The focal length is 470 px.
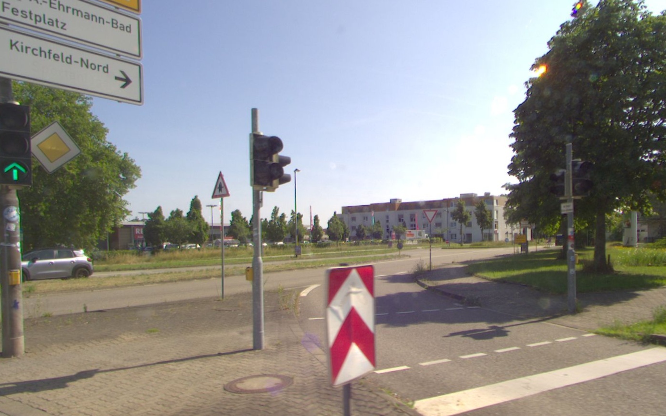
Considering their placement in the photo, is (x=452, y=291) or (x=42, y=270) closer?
(x=452, y=291)

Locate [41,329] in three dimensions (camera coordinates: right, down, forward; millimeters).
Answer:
(-5322, 2185, 9171)

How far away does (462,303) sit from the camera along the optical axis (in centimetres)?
1239

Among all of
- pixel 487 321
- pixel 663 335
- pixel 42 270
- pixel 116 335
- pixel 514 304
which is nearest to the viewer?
pixel 663 335

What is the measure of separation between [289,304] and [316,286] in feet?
20.9

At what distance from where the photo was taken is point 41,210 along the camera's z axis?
135ft

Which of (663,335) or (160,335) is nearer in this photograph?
(663,335)

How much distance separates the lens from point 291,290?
1577cm

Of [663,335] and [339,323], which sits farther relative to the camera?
[339,323]

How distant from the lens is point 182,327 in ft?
29.9

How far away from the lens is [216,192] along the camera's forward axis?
14.0m

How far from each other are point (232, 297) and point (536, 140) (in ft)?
39.4

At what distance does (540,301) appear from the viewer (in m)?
11.7

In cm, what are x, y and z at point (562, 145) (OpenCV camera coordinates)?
(840, -221, 1665)

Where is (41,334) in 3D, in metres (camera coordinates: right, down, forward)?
(-5.05, 2.14, 8.67)

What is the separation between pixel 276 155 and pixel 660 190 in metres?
15.5

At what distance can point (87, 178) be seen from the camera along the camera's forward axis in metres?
43.9

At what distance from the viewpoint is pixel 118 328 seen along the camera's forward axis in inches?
361

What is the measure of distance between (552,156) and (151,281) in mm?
16852

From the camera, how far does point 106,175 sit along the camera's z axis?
4367cm

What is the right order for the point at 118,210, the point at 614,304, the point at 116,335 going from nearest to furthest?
the point at 116,335, the point at 614,304, the point at 118,210

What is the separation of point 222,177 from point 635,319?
10.9 m

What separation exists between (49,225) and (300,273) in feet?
89.8
